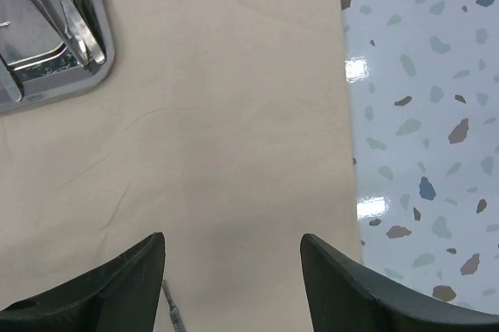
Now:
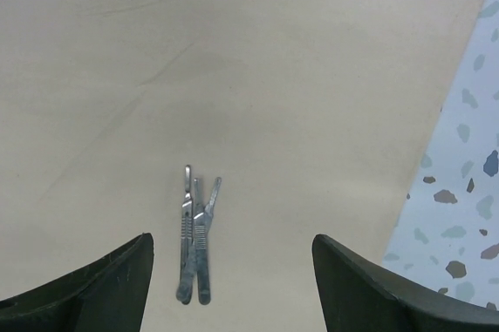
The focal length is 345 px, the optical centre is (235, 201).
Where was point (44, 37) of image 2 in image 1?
[22, 220]
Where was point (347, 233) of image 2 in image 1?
hidden
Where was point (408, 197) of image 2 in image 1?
[363, 243]
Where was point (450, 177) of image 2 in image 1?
[393, 213]
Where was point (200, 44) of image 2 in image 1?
[135, 184]
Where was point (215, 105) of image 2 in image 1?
[165, 226]
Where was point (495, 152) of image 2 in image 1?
[424, 178]
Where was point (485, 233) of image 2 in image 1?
[454, 252]
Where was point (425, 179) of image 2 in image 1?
[371, 223]
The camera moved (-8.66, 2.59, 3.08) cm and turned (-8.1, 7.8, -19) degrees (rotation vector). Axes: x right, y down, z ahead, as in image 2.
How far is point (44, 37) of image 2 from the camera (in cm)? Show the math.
Same point in image 1: (22, 220)
Lens distortion: small
Corrected for the turn = (22, 220) rotated by (8.1, -7.8, 19) degrees = (-38, 84)
Parallax in x = -38 - 44 = -82 px
Pixels from centre = -38 - 235 = -273 px
Depth = (focal length · move right - pixels from centre · move ahead) / parallax = (345 · (-8.66) - (-273) · 3.08) / (-82) = (-2987.7 - (-840.84)) / (-82) = -2146.86 / (-82) = 26.2 cm
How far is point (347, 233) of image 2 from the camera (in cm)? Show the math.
Same point in image 1: hidden, so can't triangulate
Depth by eye ≈ 30.0 cm
